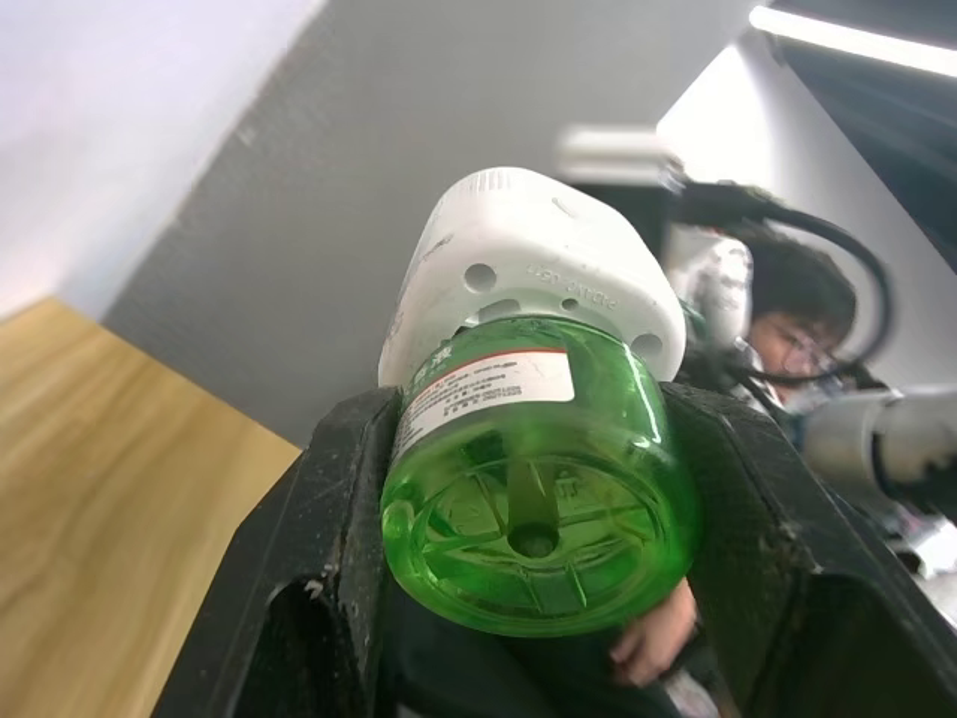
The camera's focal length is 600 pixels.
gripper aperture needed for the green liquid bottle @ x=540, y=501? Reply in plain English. Best guess: 38 mm.
